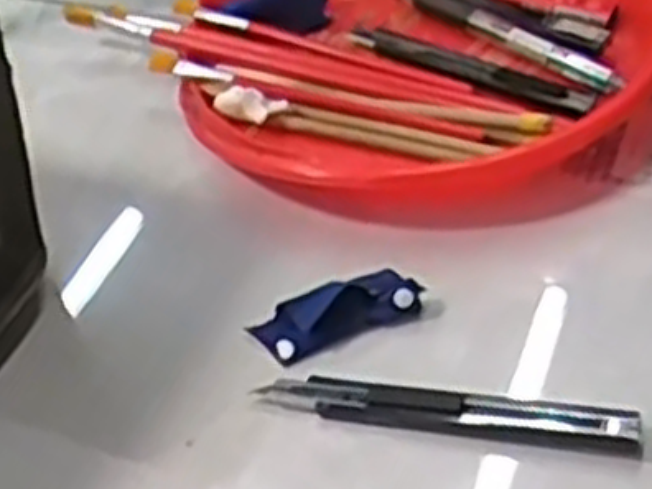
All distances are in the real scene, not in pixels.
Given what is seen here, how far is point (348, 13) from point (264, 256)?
183 millimetres

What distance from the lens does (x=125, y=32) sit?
2.038ft

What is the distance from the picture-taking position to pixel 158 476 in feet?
1.380

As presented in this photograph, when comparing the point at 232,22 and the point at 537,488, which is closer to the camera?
the point at 537,488

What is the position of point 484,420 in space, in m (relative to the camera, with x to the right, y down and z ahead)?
(0.058, 0.064, 0.423)

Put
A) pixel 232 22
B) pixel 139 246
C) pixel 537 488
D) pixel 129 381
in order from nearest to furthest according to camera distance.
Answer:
pixel 537 488
pixel 129 381
pixel 139 246
pixel 232 22

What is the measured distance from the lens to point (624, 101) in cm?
50.3

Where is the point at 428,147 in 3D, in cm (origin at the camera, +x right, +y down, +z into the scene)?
(4.7, -4.5, 53.6)

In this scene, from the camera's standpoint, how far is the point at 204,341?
0.473m

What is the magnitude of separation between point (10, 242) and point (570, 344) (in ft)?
0.750

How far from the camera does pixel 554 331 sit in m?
0.447

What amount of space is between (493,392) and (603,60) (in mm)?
212

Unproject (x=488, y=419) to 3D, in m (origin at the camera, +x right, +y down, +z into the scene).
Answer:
(0.059, 0.063, 0.422)

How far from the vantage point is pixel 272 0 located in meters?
0.603

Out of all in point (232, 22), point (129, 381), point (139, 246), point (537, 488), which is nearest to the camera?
point (537, 488)

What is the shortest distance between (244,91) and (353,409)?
0.191m

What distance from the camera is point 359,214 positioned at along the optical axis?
1.660 feet

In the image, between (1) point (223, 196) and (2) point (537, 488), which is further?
(1) point (223, 196)

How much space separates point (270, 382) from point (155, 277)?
85 mm

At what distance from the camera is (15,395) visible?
450 mm

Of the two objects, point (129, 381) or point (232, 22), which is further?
point (232, 22)

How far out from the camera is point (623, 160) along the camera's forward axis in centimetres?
52.3

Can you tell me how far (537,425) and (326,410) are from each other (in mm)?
78
